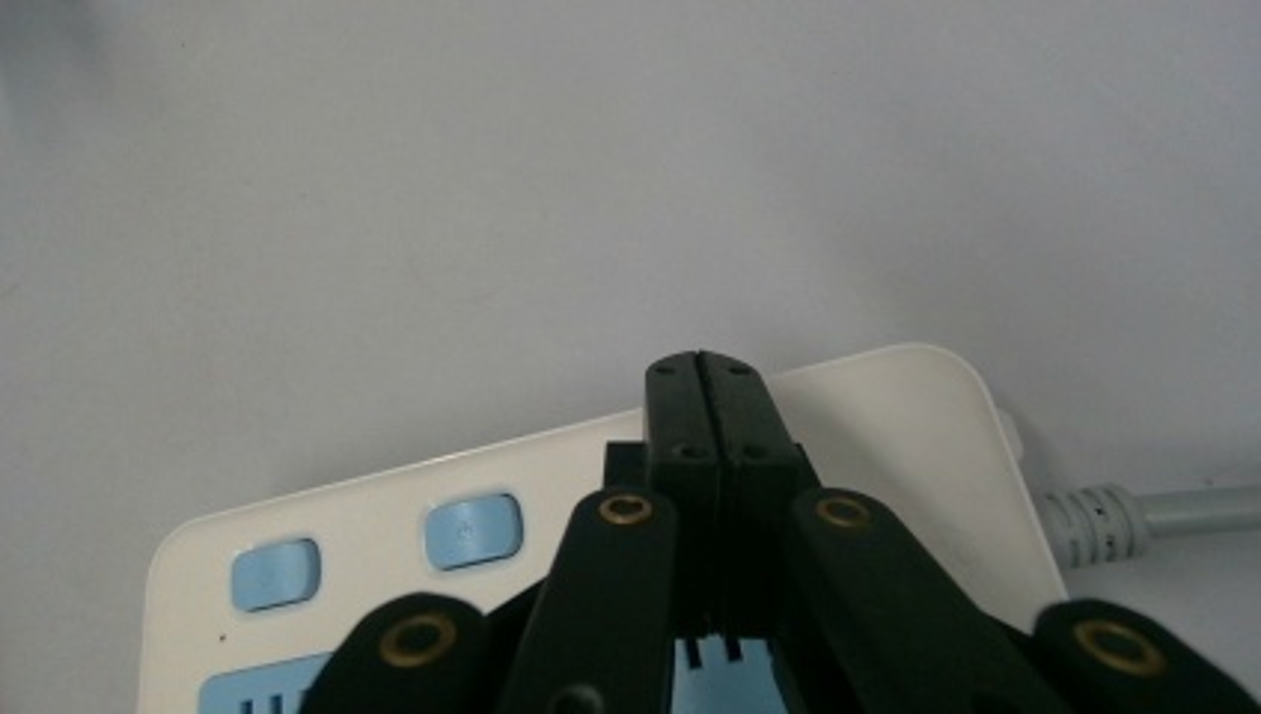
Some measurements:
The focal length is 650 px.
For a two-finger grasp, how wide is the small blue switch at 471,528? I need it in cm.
approximately 1.1 cm
